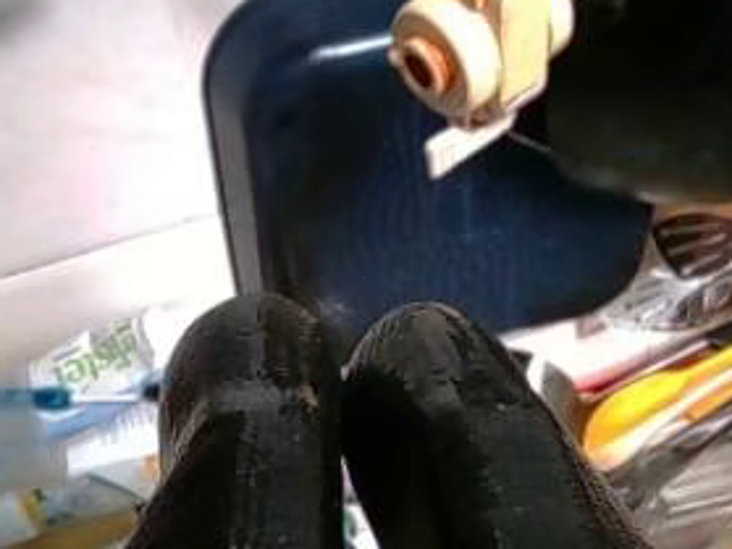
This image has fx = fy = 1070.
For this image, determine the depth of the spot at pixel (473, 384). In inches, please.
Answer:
Approximately 3.2 inches.
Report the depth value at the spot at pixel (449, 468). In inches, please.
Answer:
Approximately 2.8 inches.
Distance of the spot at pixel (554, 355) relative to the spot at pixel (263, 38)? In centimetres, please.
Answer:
Approximately 36.3 centimetres.
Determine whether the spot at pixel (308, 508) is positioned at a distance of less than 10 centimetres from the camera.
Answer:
Yes.
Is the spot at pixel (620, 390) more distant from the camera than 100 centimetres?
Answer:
No.
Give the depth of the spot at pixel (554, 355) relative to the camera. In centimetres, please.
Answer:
Approximately 78.1 centimetres.
